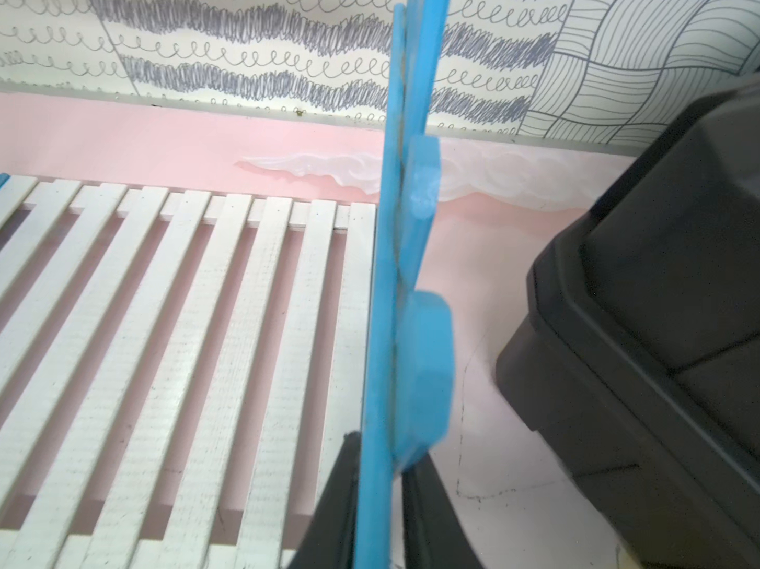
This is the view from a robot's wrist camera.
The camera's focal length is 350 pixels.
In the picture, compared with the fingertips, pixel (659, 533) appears lower.
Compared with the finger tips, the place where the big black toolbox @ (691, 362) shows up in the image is higher.
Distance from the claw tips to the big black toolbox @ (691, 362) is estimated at 0.091 metres.
